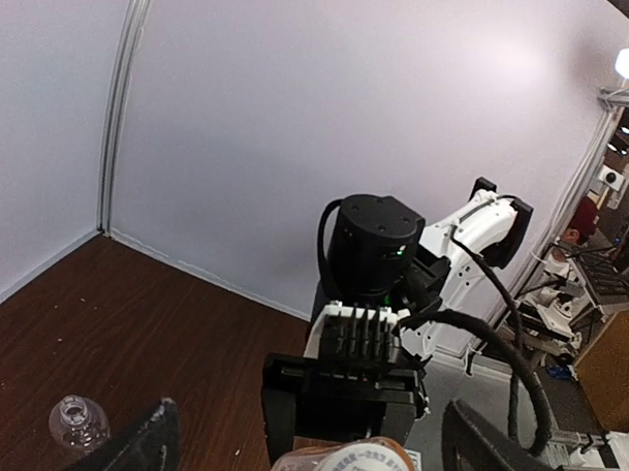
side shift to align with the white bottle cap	right 15 mm
